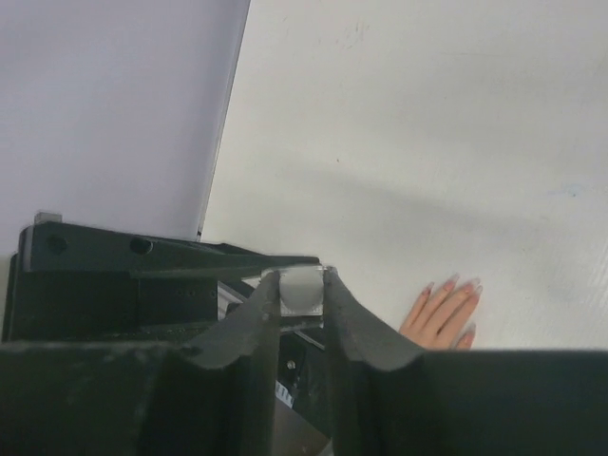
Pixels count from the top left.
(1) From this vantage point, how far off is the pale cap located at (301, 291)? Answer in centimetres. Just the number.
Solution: 12.7
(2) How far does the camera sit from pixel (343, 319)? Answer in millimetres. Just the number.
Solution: 93
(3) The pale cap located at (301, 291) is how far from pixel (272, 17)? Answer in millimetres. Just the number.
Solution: 692
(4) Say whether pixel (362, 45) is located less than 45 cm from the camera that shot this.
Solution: nope
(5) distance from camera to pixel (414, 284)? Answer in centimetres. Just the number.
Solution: 52.2
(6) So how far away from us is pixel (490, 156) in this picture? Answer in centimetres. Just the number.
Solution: 46.1
